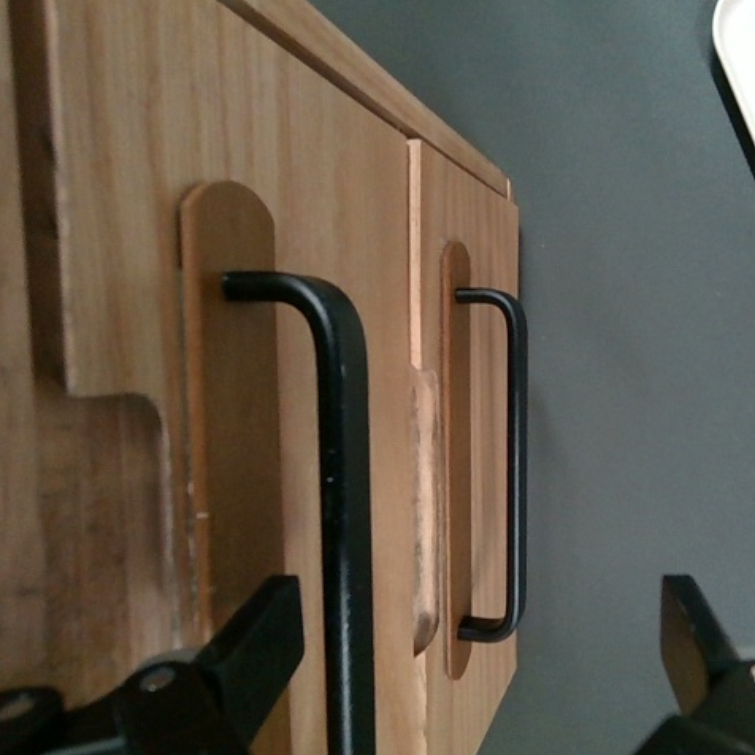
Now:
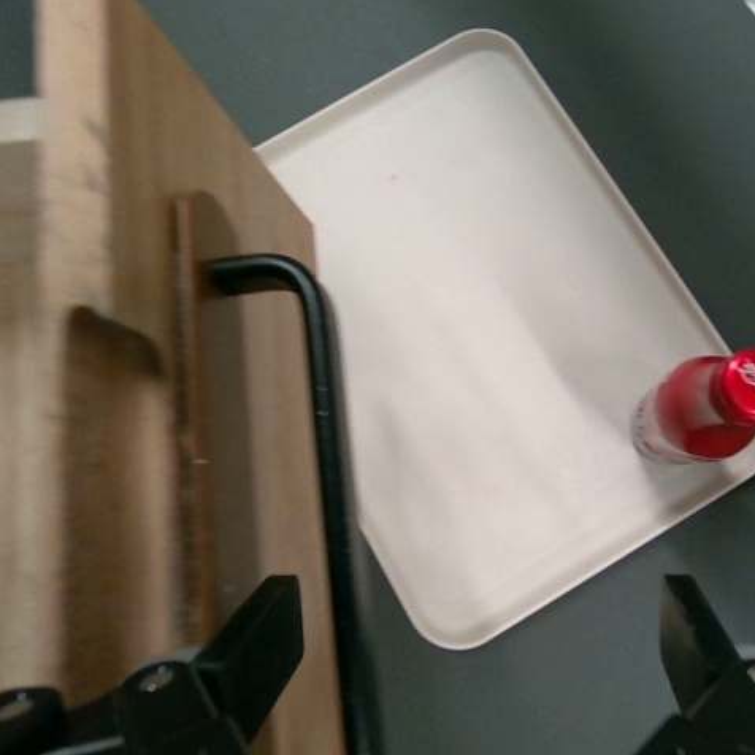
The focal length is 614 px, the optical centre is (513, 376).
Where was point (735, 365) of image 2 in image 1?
out of view
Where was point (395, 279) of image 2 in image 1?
out of view
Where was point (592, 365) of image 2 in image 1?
out of view
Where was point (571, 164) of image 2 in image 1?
out of view
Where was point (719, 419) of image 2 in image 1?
out of view
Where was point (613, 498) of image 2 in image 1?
out of view
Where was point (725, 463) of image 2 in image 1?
out of view
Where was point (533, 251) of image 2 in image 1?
out of view
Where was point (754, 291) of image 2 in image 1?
out of view
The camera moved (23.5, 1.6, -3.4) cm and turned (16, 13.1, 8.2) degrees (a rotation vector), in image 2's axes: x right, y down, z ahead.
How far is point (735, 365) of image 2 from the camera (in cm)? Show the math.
Match in image 1: out of view, so can't triangulate
Depth by eye ≈ 23.1 cm
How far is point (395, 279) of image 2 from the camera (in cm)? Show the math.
Match in image 1: out of view, so can't triangulate
Depth by eye ≈ 43.9 cm
